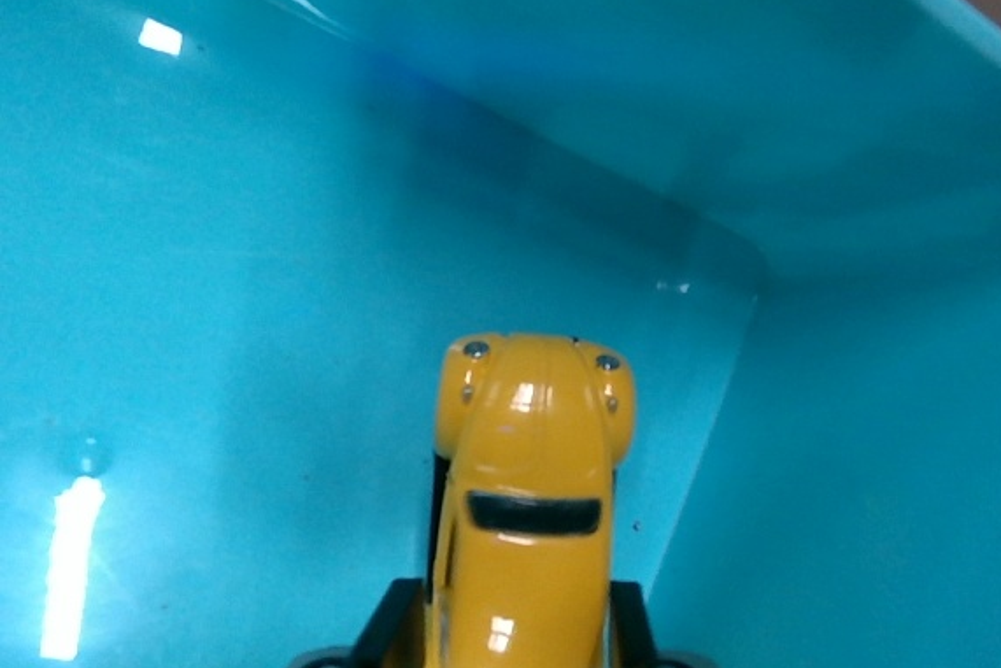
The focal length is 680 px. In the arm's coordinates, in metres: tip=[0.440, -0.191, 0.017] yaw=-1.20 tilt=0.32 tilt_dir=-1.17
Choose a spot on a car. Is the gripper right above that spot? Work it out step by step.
Car: pixel (521, 546)
Going straight down, the gripper lands at: (520, 619)
Offset right in the picture ≈ -0.004 m
Offset up in the picture ≈ 0.024 m
Picture right, in the arm's axes = (cos(yaw), sin(yaw)) = (cos(-1.20), sin(-1.20)) = (0.362, -0.932)
Picture up, in the arm's axes = (-sin(yaw), cos(yaw)) = (0.932, 0.362)
Move = offset right * picture right + offset up * picture up = -0.004 * (0.362, -0.932) + 0.024 * (0.932, 0.362) = (0.021, 0.012) m
Goal = tip + move = (0.440, -0.191) + (0.021, 0.012) = (0.461, -0.179) m
Distance to move = sqrt(0.021^2 + 0.012^2) = 0.024 m
Lined up (within 0.02 m)? 0.024 >= 0.02, so no
